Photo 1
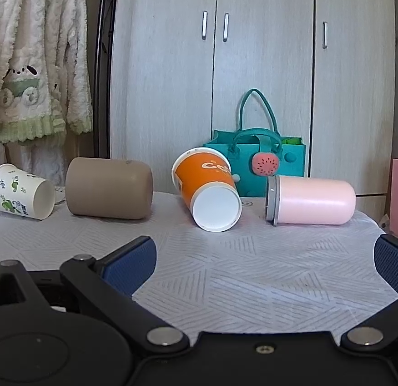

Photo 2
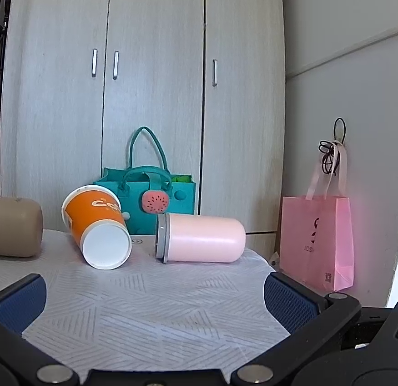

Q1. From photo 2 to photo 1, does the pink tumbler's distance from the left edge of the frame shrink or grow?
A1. Grow.

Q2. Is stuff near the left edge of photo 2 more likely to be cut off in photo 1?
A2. No.

